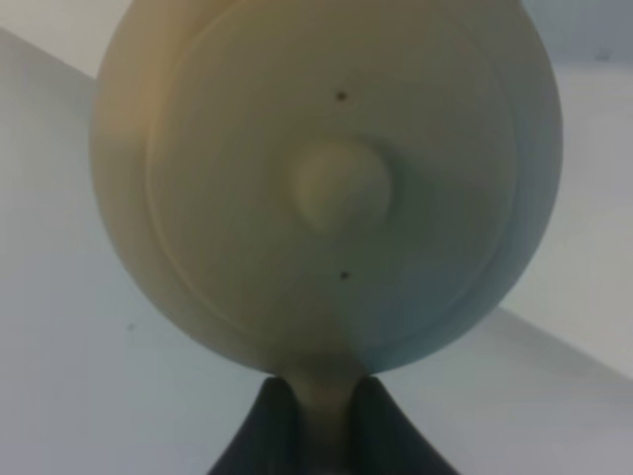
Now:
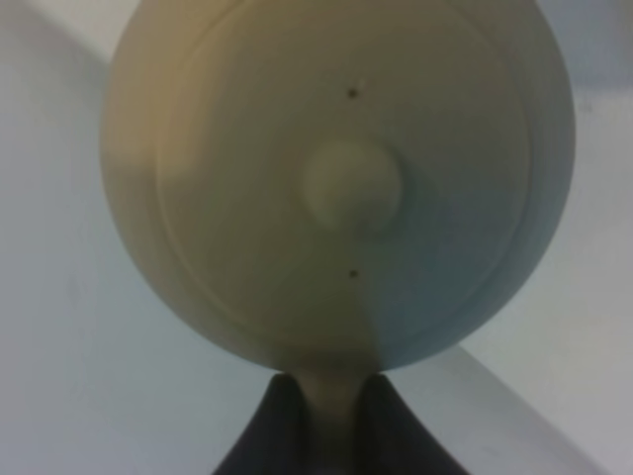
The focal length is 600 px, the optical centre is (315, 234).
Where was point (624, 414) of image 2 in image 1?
out of view
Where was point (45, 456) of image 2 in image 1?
out of view
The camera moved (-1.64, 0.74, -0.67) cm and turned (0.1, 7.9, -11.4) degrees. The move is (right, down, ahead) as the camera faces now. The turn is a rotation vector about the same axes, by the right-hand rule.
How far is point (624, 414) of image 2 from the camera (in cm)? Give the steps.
Same point in image 1: out of view, so can't triangulate
Depth by eye ≈ 28.2 cm
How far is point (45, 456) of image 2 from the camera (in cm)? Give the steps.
Same point in image 1: out of view, so can't triangulate
Depth by eye ≈ 31.8 cm
